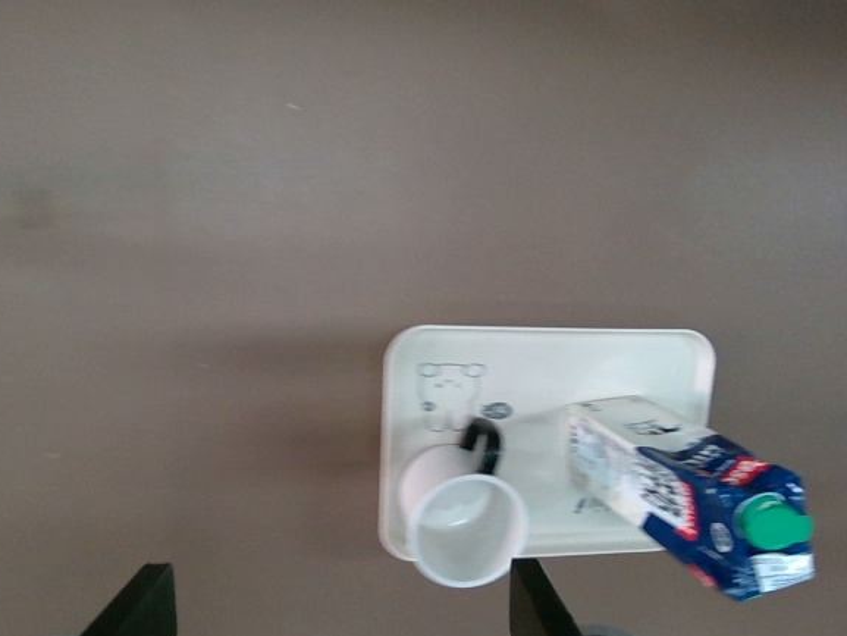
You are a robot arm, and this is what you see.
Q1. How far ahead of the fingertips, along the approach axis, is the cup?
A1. 14.0 in

